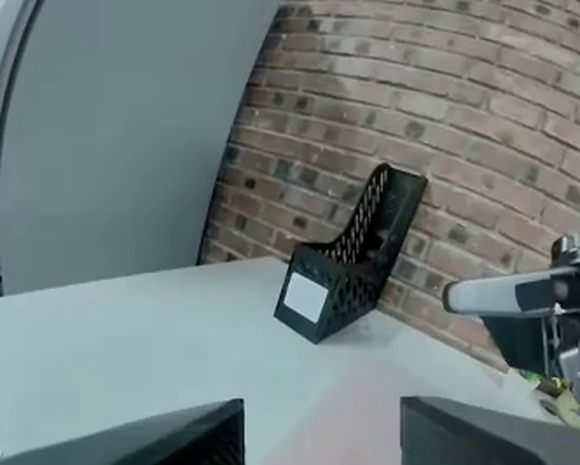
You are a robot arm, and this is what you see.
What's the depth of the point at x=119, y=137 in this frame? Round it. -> Roughly 18 inches
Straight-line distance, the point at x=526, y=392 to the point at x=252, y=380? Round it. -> Roughly 19 inches
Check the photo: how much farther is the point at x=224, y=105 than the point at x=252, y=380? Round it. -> Roughly 15 inches
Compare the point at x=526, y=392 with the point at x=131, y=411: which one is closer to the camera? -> The point at x=131, y=411
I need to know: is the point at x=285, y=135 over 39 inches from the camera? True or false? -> False
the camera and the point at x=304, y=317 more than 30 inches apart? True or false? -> False
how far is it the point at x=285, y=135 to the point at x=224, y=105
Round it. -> Roughly 7 inches
